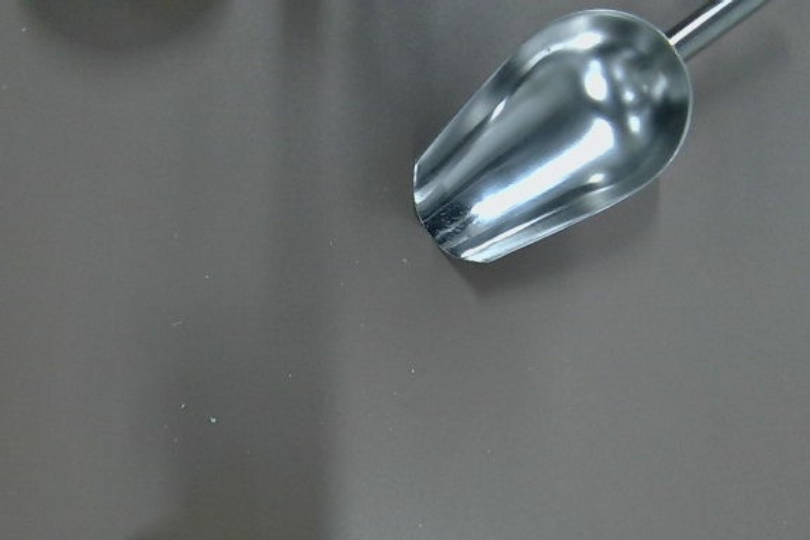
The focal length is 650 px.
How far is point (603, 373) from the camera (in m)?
0.36
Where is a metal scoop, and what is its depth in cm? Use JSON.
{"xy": [558, 134], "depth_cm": 34.5}
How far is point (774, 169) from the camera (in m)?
0.36
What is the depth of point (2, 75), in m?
0.39
